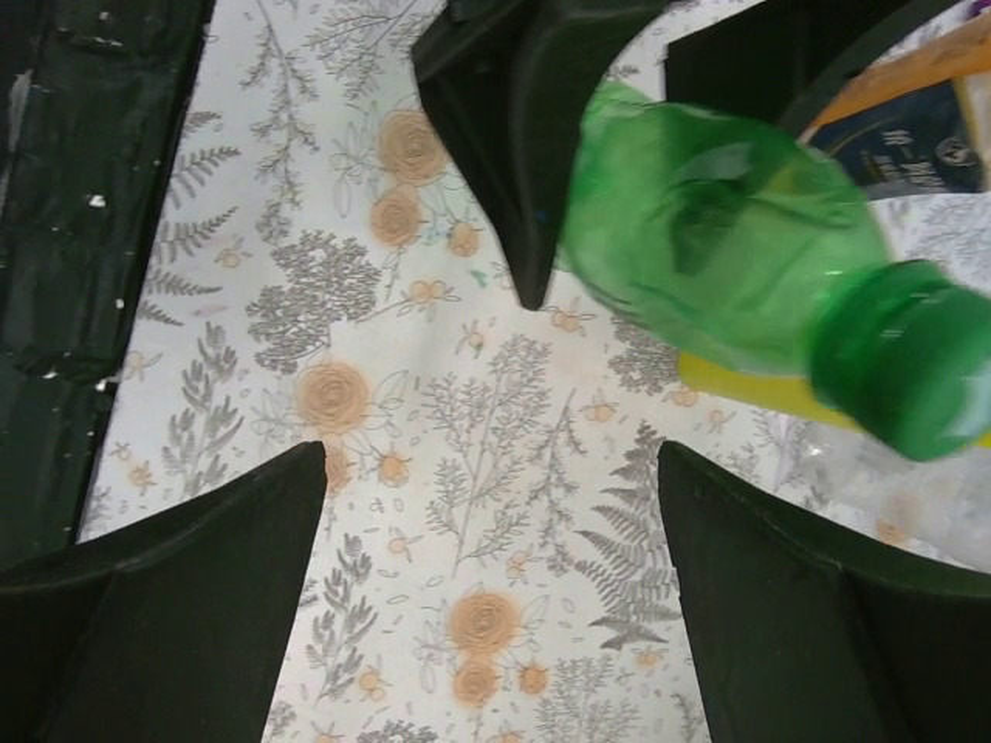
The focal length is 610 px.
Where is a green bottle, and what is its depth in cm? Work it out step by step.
Location: (717, 231)
Opposite edges: (740, 370), (837, 166)
Size in pixels = √((837 − 740)² + (370 − 166)²) = 226 px
True size ≈ 5.1 cm
Distance from the camera = focal length × true size ÷ size in pixels = 610 × 5.1 ÷ 226 = 13.8 cm
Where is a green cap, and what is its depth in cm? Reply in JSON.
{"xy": [903, 349], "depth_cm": 9.8}
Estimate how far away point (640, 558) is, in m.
0.402
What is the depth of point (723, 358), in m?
0.140
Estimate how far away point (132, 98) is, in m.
0.305
